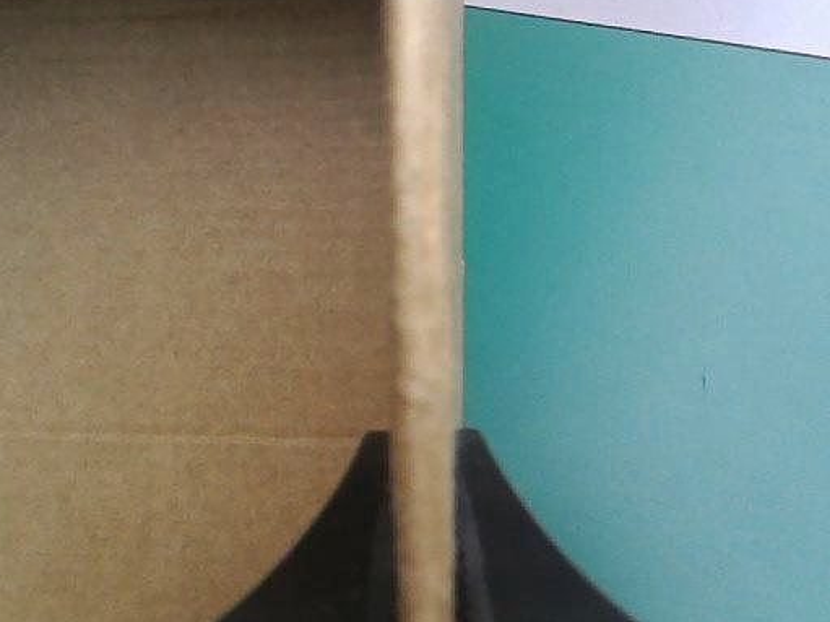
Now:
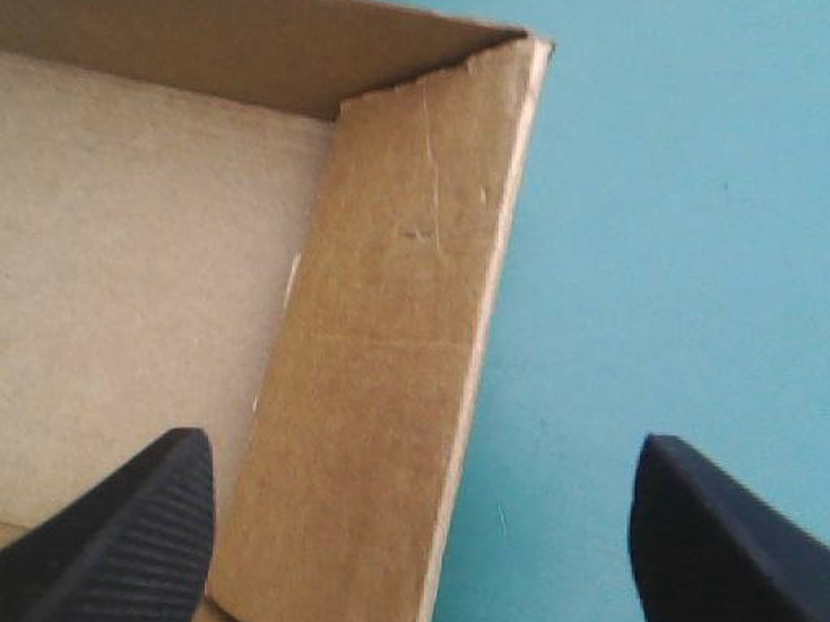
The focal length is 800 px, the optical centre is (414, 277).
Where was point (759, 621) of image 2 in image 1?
on the gripper
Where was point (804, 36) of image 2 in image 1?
[786, 260]
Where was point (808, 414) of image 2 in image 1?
[763, 574]
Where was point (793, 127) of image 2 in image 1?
[770, 331]
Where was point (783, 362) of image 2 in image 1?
[745, 526]
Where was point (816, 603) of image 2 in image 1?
on the gripper
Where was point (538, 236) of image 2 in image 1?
[550, 401]
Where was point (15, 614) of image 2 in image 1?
on the gripper
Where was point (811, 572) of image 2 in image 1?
on the gripper
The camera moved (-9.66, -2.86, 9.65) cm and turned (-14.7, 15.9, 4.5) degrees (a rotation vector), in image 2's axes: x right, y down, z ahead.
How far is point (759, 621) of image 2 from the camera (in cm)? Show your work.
Same point in image 1: it moves with the camera, so can't triangulate
Depth by eye ≈ 8.3 cm
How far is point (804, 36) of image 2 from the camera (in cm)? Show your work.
Same point in image 1: (786, 260)
Lens distortion: small
Without the rotation = (786, 260) rotated by (14.7, -15.9, -4.5) degrees = (540, 38)
Shift in x = 540 - 804 = -264 px
Pixels from centre = 540 - 414 = 126 px
Depth = (focal length × move right - pixels from centre × move ahead) / shift = (800 × (-9.66) - 126 × 9.65) / (-264) = (-7728 - 1215.9) / (-264) = -8943.9 / (-264) = 33.9 cm
